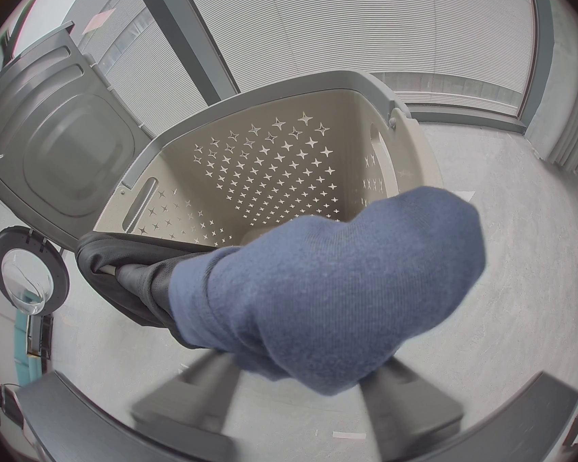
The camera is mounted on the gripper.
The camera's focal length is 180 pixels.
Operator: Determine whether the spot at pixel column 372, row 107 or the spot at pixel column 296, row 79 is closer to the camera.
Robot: the spot at pixel column 372, row 107
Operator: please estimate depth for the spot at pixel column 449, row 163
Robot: 43 centimeters
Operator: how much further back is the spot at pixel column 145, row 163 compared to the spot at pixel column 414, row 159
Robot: 18 centimeters
